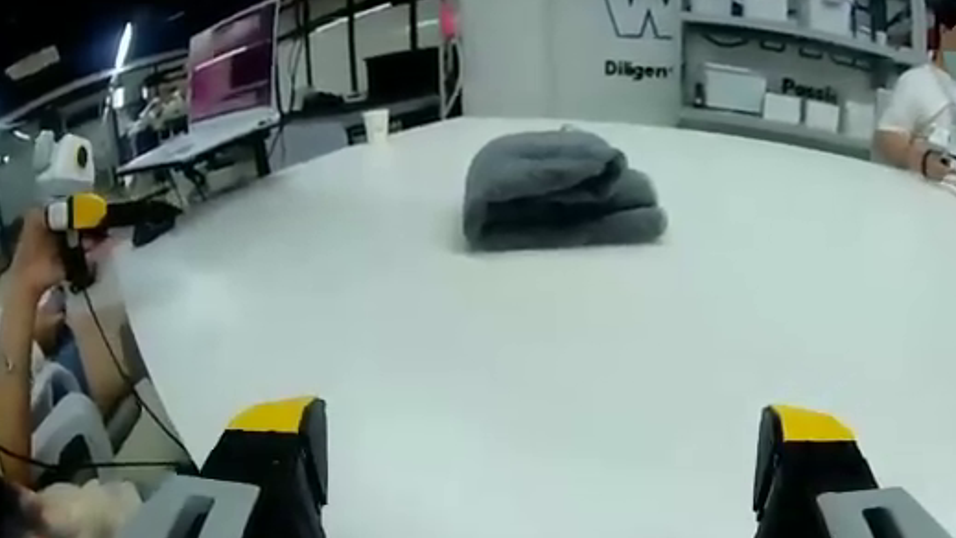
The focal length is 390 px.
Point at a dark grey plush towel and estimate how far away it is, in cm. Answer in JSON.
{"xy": [542, 187], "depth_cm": 35.6}
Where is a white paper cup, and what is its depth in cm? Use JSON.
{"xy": [380, 116], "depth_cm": 93.0}
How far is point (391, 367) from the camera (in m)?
0.225
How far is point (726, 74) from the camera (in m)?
1.960
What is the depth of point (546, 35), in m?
2.591
